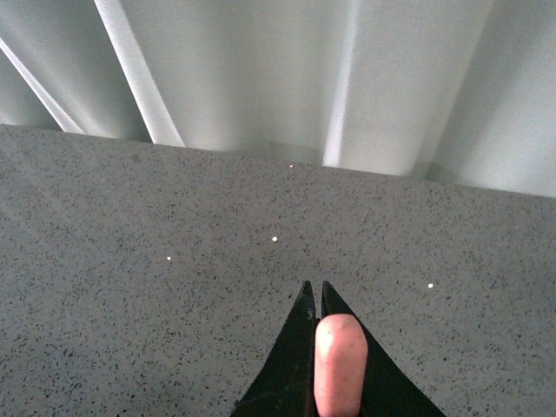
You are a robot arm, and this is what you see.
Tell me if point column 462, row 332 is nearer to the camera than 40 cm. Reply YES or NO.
YES.

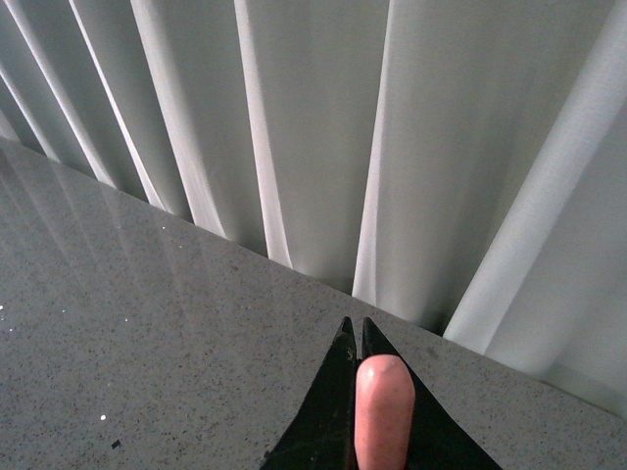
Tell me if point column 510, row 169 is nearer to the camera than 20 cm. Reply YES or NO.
NO.

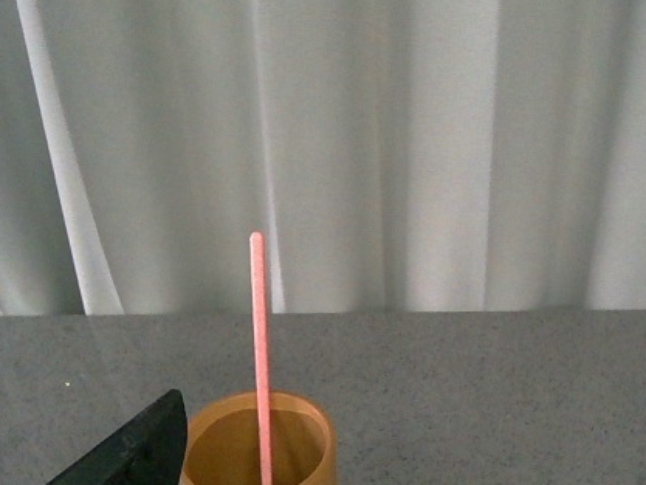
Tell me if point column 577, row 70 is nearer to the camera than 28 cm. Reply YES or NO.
NO.

